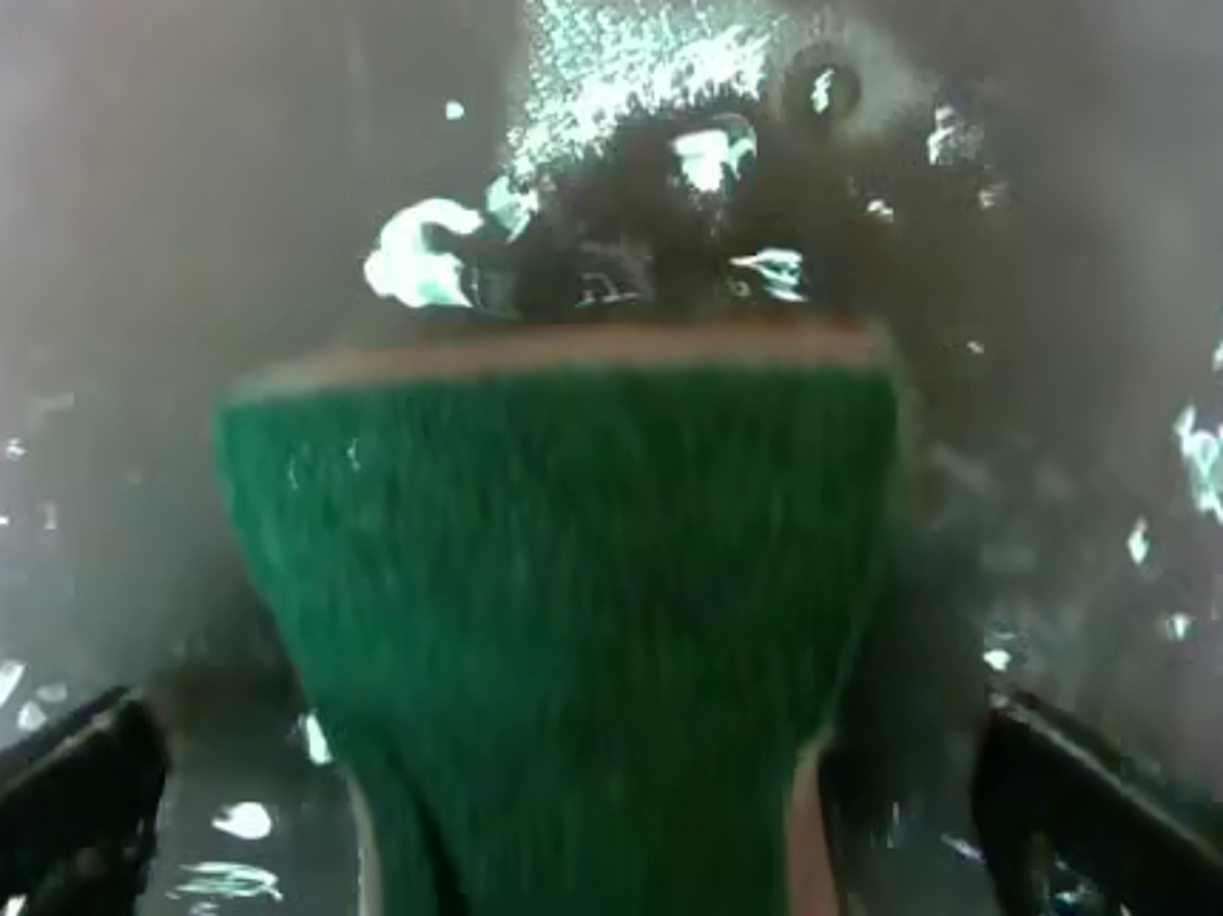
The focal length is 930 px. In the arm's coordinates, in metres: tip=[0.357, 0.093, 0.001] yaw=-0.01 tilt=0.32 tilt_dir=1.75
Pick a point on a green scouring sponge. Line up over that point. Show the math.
Green scouring sponge: pixel (561, 607)
Spot straight below the gripper: (564, 739)
Gap right in the picture ≈ 0.001 m
Gap up in the picture ≈ 0.016 m
Picture right, in the arm's axes = (cos(yaw), sin(yaw)) = (cos(-0.01), sin(-0.01)) = (1.000, -0.010)
Picture up, in the arm's axes = (-sin(yaw), cos(yaw)) = (0.010, 1.000)
Move = gap right · picture right + gap up · picture up = 0.001 · (1.000, -0.010) + 0.016 · (0.010, 1.000) = (0.001, 0.016) m
Goal = tip + move = (0.357, 0.093) + (0.001, 0.016) = (0.358, 0.109) m
Length of the move = √(0.001² + 0.016²) = 0.016 m
Lined up already (within 0.02 m)? 0.016 < 0.02, so yes
